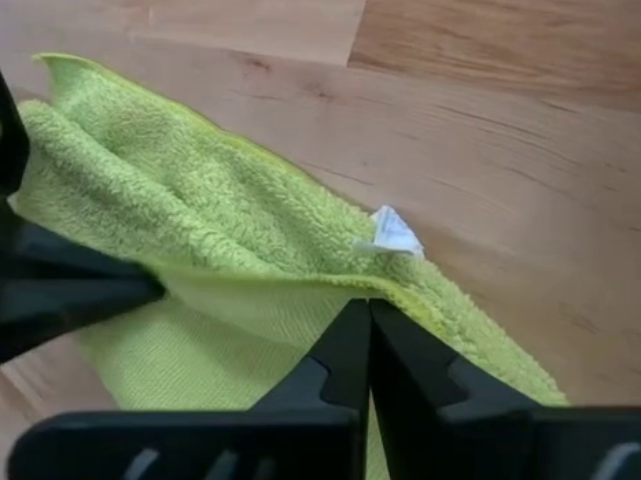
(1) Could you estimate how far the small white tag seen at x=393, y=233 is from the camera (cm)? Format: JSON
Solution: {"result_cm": 13.9}
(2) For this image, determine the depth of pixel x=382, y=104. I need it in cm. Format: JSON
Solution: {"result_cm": 15.0}
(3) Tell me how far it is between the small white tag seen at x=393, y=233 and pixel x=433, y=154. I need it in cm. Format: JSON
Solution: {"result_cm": 2.8}
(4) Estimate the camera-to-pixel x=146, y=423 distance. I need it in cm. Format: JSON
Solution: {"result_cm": 3.5}
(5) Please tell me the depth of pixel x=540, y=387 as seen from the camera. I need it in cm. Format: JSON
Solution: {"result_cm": 11.6}
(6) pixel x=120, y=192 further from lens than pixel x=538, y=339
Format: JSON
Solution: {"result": true}
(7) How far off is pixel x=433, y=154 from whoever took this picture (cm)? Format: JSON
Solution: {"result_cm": 13.9}
